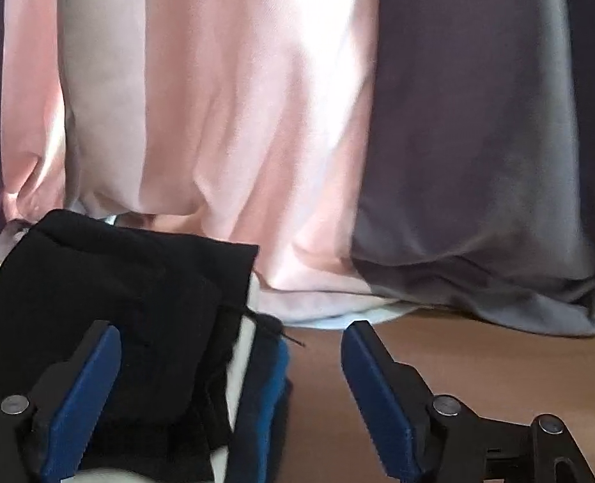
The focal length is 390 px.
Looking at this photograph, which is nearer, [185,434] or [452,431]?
[452,431]

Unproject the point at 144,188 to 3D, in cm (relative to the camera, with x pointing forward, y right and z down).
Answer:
(41.9, -17.1, -6.0)

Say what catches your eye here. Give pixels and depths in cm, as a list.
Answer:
- black pants [124, 308]: 21.4 cm

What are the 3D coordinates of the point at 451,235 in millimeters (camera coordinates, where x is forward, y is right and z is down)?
(375, 155, -4)

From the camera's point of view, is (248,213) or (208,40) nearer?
(208,40)

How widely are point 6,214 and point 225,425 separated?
0.544 m

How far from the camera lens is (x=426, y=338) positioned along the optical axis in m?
0.420

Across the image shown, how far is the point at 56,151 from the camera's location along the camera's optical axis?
41.3cm

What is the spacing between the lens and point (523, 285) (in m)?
0.426

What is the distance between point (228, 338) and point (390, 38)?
29.4cm

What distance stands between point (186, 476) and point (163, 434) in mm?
25

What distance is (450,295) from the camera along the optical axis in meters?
0.452

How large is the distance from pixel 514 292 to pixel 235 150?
1.209 feet

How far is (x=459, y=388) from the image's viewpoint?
1.176 ft

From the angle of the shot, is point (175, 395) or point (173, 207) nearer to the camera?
point (175, 395)

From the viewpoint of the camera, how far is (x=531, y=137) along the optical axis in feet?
0.951

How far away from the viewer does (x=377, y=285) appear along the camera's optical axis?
45.2 centimetres

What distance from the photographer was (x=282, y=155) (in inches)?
13.80
